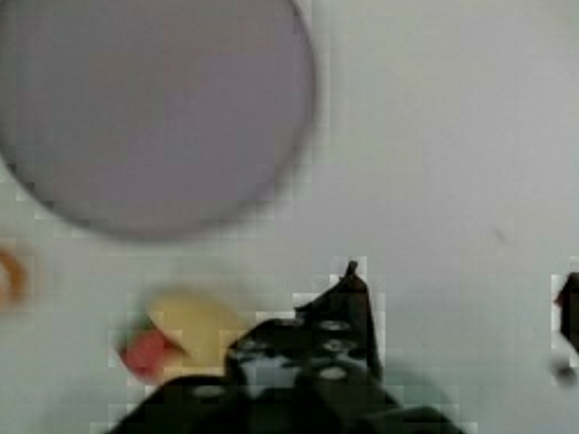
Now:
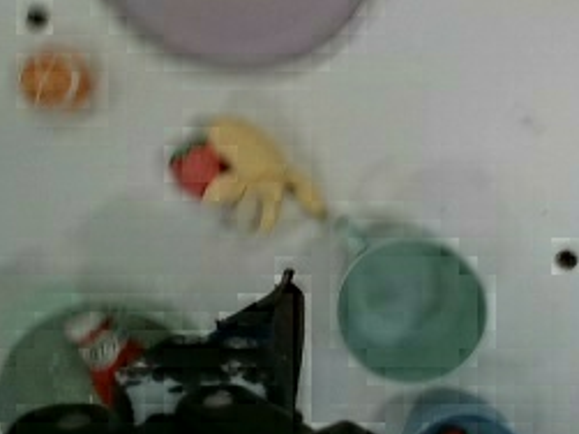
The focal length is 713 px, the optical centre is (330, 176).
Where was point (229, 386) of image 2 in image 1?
on the gripper
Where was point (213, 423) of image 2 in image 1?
on the gripper
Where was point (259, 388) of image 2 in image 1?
on the gripper
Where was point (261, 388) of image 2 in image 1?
on the gripper
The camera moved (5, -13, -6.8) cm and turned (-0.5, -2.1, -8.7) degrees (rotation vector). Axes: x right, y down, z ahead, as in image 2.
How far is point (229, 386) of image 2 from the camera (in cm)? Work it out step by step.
In image 1: it moves with the camera, so can't triangulate
Depth by eye ≈ 10.6 cm
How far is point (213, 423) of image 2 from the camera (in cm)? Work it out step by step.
In image 1: it moves with the camera, so can't triangulate
Depth by eye ≈ 9.7 cm
